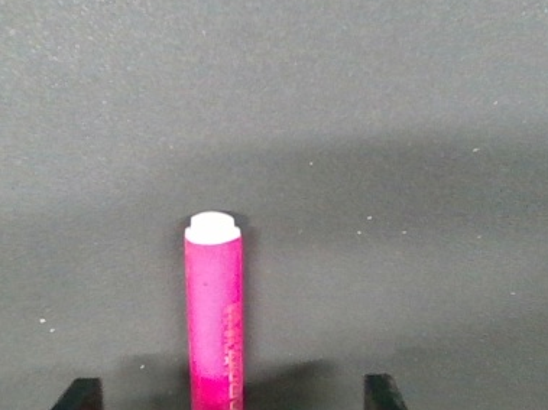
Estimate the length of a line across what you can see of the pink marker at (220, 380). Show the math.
True span: about 1.5 cm
Opposite edges: (189, 380), (242, 380)
Span in pixels = 242 - 189 = 53 px
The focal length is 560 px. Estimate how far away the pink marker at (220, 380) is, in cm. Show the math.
Depth = focal length * true span / span in pixels = 560 * 1.5 / 53 = 15.8 cm
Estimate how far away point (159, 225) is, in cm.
16.1
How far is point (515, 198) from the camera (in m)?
0.160
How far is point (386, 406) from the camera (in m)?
0.133
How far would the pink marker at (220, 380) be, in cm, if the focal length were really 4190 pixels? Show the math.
Depth = focal length * true span / span in pixels = 4190 * 1.5 / 53 = 118.6 cm
